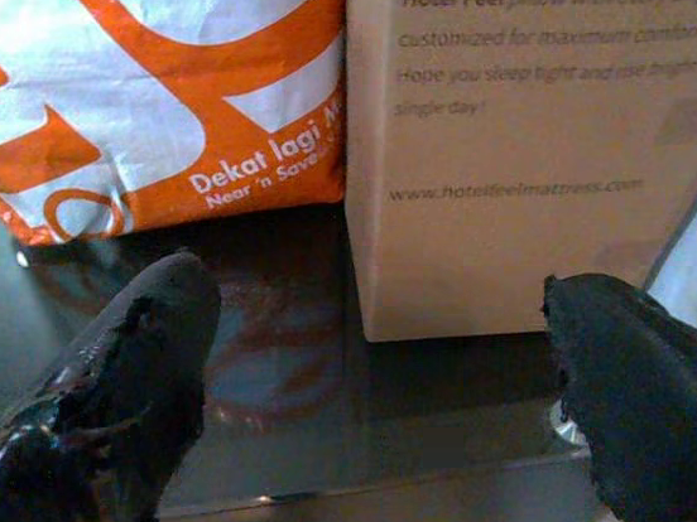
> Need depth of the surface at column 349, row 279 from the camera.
0.367 m
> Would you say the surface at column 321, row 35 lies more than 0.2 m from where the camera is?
yes
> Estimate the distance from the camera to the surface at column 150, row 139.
0.328 m
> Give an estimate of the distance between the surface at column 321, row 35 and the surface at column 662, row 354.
0.295 m
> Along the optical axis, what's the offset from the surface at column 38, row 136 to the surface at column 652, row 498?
-0.249 m
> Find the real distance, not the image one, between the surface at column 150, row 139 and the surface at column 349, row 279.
0.164 m
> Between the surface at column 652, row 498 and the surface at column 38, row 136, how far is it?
0.366 m
